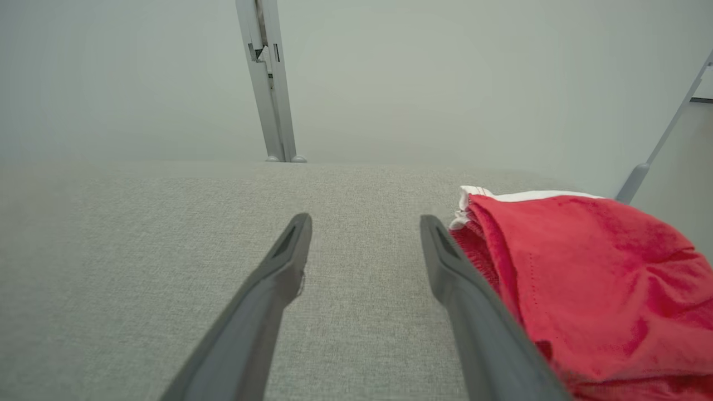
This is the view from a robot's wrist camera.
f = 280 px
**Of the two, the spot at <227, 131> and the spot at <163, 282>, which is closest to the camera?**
Going with the spot at <163, 282>.

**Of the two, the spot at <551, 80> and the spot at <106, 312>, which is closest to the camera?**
Going with the spot at <106, 312>.

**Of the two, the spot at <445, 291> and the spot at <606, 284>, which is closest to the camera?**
Going with the spot at <445, 291>.

